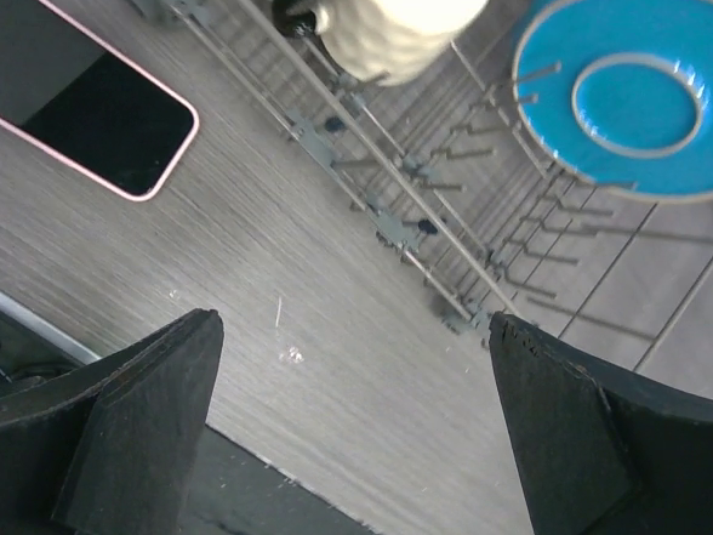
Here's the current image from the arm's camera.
Find the distance between the spot at pixel (318,402) and the camera.
[A] 40.0 cm
[B] 19.4 cm
Answer: [A] 40.0 cm
Find the distance between the spot at pixel (553,311) and the camera.
[A] 11.9 cm
[B] 99.7 cm
[C] 24.1 cm
[D] 49.0 cm
Answer: [D] 49.0 cm
Find the distance between the spot at pixel (184,84) and the camera.
[A] 18.3 cm
[B] 32.3 cm
[C] 56.9 cm
Answer: [B] 32.3 cm
Find the distance between the spot at pixel (119,78) and the camera.
[A] 81.7 cm
[B] 49.7 cm
[C] 30.2 cm
[D] 18.4 cm
Answer: [C] 30.2 cm
Find the distance between the spot at pixel (646,118) and the camera.
[A] 65.0 cm
[B] 6.5 cm
[C] 14.0 cm
[D] 30.1 cm
Answer: [D] 30.1 cm
Find the distance between the spot at pixel (153,119) and the camera.
[A] 67.3 cm
[B] 31.1 cm
[C] 315.1 cm
[D] 145.6 cm
Answer: [B] 31.1 cm
Quick sanity check: the spot at pixel (563,169) more than 90 cm out from the camera?
[A] No
[B] Yes
Answer: [A] No
